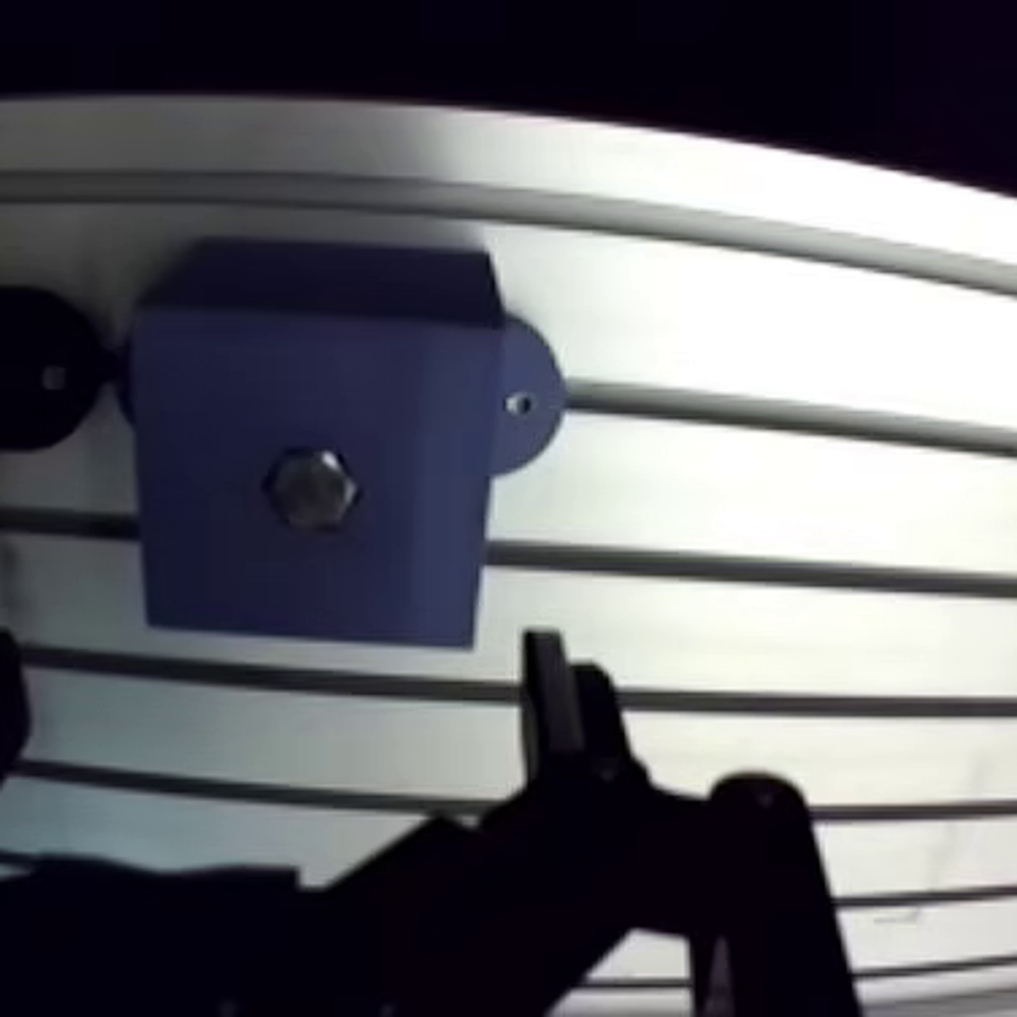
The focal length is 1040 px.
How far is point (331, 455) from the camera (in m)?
0.208
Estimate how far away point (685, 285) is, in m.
0.262
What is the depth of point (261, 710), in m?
0.326
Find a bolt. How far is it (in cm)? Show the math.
Position in the image: (315, 493)
Endpoints: (266, 490), (358, 490)
Span in pixels = 358 − 266 = 92 px
True span ≈ 1.9 cm
Depth = focal length × true span / span in pixels = 1040 × 1.9 / 92 = 21.5 cm
